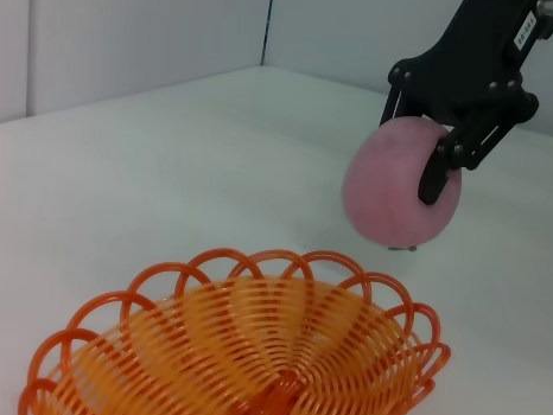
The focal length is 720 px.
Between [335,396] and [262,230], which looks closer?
[335,396]

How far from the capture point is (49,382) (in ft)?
0.795

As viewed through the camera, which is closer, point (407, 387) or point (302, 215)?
point (407, 387)

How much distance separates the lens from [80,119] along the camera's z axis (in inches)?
23.33

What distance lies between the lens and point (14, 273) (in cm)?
36.3

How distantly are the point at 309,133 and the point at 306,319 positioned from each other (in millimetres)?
357

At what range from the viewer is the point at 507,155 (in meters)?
0.686

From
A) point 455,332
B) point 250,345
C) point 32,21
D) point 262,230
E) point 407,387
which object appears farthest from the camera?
point 32,21

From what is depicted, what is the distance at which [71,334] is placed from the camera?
0.257 m

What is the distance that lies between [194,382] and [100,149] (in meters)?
0.291

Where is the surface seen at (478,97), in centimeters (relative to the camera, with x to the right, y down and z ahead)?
(10.1, -5.5, 35.7)

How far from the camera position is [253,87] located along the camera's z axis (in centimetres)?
78.5

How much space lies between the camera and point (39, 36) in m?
0.557

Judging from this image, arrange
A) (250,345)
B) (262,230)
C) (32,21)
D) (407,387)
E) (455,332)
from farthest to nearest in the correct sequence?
1. (32,21)
2. (262,230)
3. (455,332)
4. (250,345)
5. (407,387)

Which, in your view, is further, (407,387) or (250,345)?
(250,345)

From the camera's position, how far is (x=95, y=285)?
363 mm

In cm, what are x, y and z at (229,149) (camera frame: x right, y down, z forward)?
(-3.8, -4.6, 58.1)

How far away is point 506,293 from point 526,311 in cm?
1.9

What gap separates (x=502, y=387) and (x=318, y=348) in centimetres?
9.0

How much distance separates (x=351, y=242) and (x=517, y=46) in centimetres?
15.5

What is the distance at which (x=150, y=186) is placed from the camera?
0.485 m

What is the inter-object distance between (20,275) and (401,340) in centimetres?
18.9

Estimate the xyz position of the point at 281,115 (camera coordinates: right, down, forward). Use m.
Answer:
(0.005, -0.089, 0.698)
